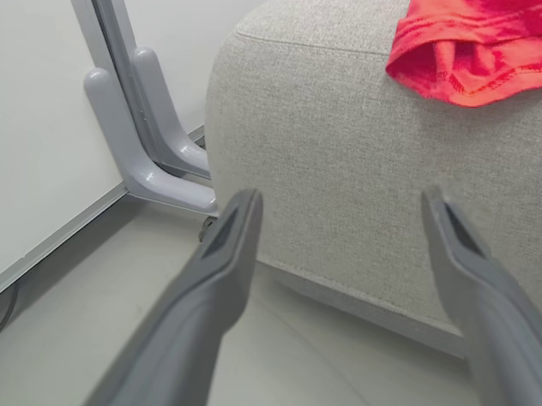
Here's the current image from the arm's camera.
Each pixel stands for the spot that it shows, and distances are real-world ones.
For the log: distance between pixel 279,174 and pixel 387,127? Reply in plain English. -> I get 10.8 cm.
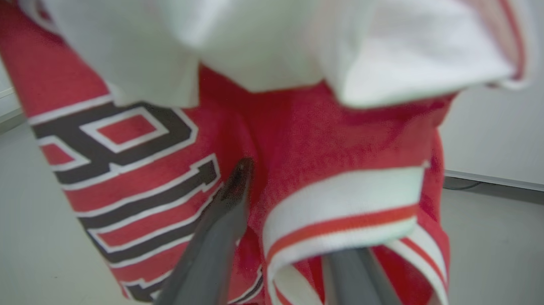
For the log: distance between pixel 129,172 and pixel 66,263? Reply in plain English. -> I get 70.1 cm.
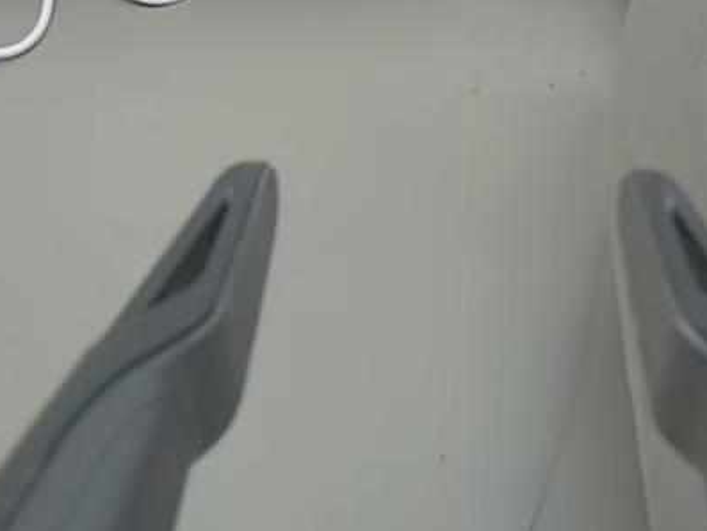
For the log: distance between pixel 25,113 and pixel 303,196? Reply in plain English. -> I get 20.5 cm.
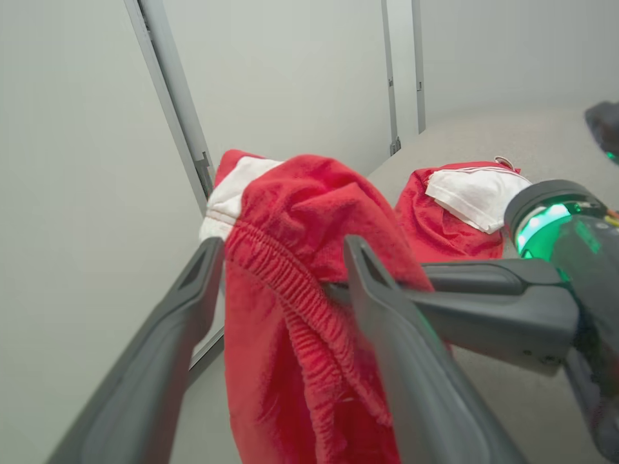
For the log: distance between pixel 213,278 and the waistband seen at 283,258? Reply in plain English. -> I get 3.4 cm.
